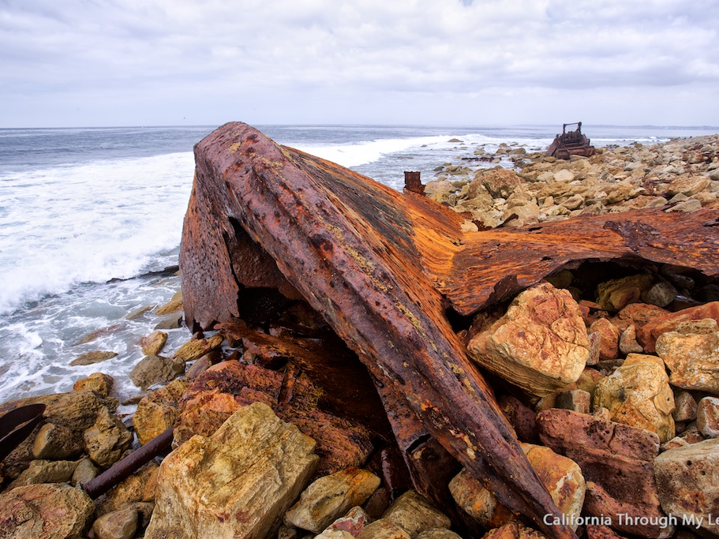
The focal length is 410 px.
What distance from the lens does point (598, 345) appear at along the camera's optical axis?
2294 millimetres

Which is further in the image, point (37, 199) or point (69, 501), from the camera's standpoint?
point (37, 199)

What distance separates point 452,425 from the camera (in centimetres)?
143

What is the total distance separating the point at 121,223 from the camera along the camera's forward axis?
927 cm

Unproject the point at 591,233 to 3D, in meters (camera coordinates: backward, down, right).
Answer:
(-2.95, -0.26, 1.67)

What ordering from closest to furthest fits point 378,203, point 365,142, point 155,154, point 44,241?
point 378,203
point 44,241
point 155,154
point 365,142

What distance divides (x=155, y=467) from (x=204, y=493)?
1.02 metres

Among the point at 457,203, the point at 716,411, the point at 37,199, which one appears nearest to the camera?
the point at 716,411

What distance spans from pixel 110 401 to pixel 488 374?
292 cm

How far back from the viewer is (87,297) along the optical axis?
5.99m

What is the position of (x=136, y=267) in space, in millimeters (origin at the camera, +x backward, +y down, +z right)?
(-7102, -28, -3869)

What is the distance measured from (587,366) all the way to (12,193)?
55.2ft

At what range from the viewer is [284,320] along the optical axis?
301 cm

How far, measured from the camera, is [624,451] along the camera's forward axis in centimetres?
164

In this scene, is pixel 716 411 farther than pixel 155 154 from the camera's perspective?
No

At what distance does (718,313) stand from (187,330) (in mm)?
4584

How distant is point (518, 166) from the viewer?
2015cm

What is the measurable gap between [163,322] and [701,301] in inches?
198

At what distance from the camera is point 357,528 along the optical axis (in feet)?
5.39

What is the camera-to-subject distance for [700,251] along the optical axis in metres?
2.41

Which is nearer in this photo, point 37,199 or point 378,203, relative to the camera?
point 378,203

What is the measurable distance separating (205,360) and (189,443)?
1791 millimetres

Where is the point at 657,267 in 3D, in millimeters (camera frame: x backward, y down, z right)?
(-2859, -17, 2084)
